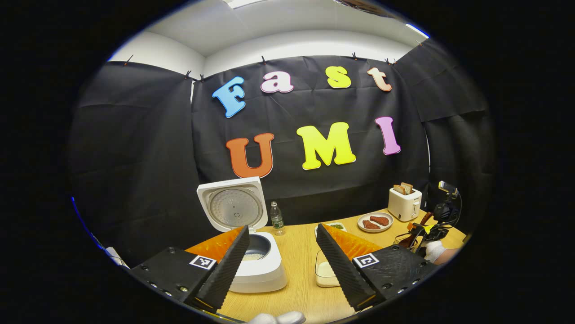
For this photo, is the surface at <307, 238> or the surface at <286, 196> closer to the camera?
The surface at <307, 238>
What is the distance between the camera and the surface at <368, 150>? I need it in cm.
76.6 cm
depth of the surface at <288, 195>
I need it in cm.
80.8 cm
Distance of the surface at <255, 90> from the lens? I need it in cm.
83.6 cm
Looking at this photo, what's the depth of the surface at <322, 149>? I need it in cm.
80.5 cm
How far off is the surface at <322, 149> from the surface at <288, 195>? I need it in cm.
35.8 cm
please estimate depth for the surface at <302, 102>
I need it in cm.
81.1 cm
